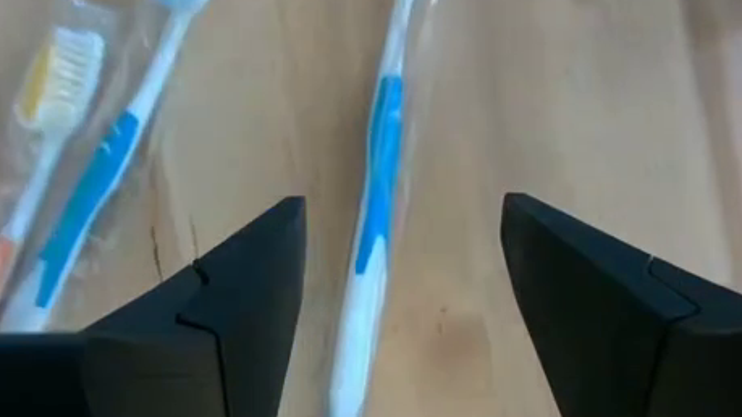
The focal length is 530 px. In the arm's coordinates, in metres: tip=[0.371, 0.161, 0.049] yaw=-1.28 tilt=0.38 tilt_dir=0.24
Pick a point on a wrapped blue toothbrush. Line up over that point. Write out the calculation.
Wrapped blue toothbrush: pixel (385, 162)
Going straight down, the gripper lands at: (397, 198)
Offset right in the picture ≈ -0.004 m
Offset up in the picture ≈ 0.011 m
Picture right, in the arm's axes = (cos(yaw), sin(yaw)) = (cos(-1.28), sin(-1.28)) = (0.287, -0.958)
Picture up, in the arm's axes = (-sin(yaw), cos(yaw)) = (0.958, 0.287)
Move = offset right × picture right + offset up × picture up = -0.004 × (0.287, -0.958) + 0.011 × (0.958, 0.287) = (0.009, 0.007) m
New position = tip + move = (0.371, 0.161) + (0.009, 0.007) = (0.380, 0.168) m
Distance to move = √(0.009² + 0.007²) = 0.011 m
Lined up to begin with (within 0.02 m)? 0.011 < 0.02, so yes
